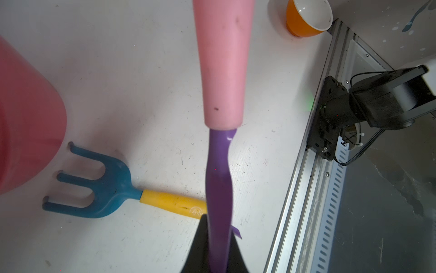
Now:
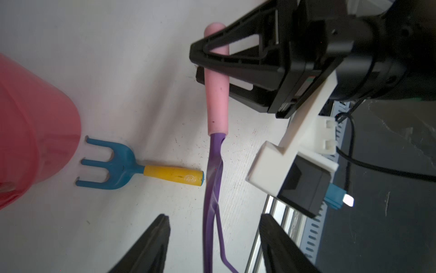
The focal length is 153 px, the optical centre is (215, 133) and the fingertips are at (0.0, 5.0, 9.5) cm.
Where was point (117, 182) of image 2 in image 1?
[103, 208]
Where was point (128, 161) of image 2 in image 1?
[122, 181]
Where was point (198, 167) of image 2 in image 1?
[203, 196]
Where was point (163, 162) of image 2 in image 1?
[163, 186]
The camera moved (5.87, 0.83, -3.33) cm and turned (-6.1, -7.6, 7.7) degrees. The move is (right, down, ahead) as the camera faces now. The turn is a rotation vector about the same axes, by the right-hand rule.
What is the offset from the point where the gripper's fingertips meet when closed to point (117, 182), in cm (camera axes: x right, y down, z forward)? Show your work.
In image 1: (103, 208)
Lens distortion: small
With the camera's turn undone = (103, 208) rotated by (6.1, 7.6, -7.7) degrees = (144, 195)
Parallax in x = 144 − 117 = 27 px
Pixels from centre = 144 − 215 = -71 px
Depth = (focal length × move right − pixels from centre × move ahead) ÷ parallax = (153 × 5.87 − (-71) × (-3.33)) ÷ 27 = (898.11 − 236.43) ÷ 27 = 661.68 ÷ 27 = 24.5 cm
Right of the camera ≈ -15.6 cm
Down from the camera ≈ 7.3 cm
From the fingertips = (right, down, depth) − fingertips = (-15.6, 7.3, 24.5) − (0.0, 5.0, 9.5) = (-15.6, 2.3, 15.0) cm
Between the fingers? no
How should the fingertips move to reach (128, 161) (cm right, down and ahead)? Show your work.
In image 1: (122, 181)
Lens distortion: small
With the camera's turn undone = (122, 181) rotated by (6.1, 7.6, -7.7) degrees = (155, 171)
Parallax in x = 155 − 128 = 27 px
Pixels from centre = 155 − 215 = -60 px
Depth = (focal length × move right − pixels from centre × move ahead) ÷ parallax = (153 × 5.87 − (-60) × (-3.33)) ÷ 27 = (898.11 − 199.8) ÷ 27 = 698.31 ÷ 27 = 25.9 cm
Right of the camera ≈ -14.6 cm
Down from the camera ≈ 4.4 cm
From the fingertips = (right, down, depth) − fingertips = (-14.6, 4.4, 25.9) − (0.0, 5.0, 9.5) = (-14.6, -0.6, 16.4) cm
Between the fingers? no
